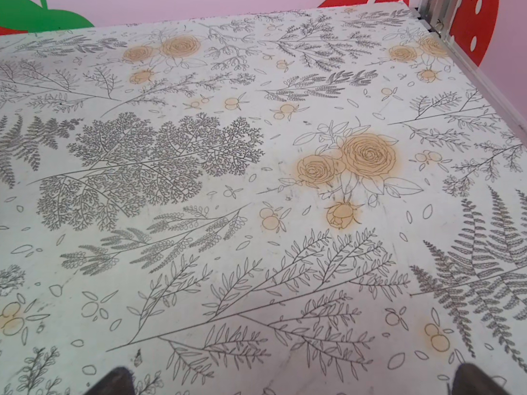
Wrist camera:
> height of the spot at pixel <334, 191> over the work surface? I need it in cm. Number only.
0.0
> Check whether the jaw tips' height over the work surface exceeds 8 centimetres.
no
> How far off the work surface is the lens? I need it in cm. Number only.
17.0
